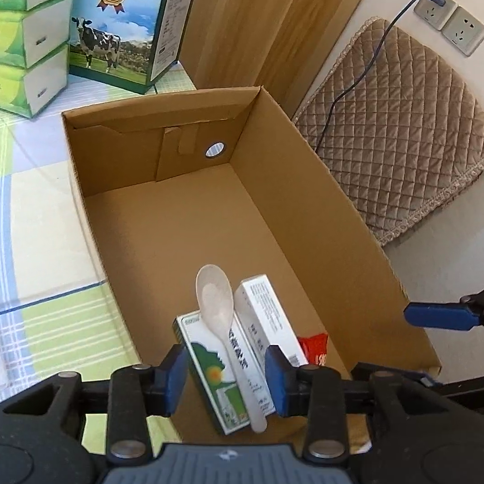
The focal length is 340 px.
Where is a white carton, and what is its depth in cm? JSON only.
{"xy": [261, 314], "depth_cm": 28.0}
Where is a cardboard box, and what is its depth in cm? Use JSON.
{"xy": [261, 207], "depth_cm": 40.9}
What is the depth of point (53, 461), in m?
0.05
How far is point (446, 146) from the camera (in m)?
0.52
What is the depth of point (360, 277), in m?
0.30
